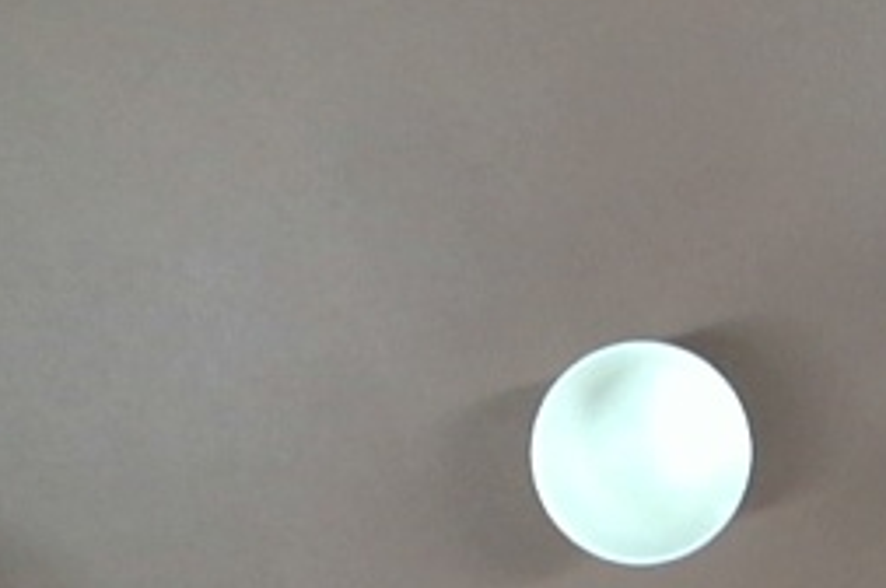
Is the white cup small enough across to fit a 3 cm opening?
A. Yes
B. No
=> B. No
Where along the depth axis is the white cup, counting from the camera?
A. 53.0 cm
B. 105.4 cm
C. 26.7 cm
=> A. 53.0 cm
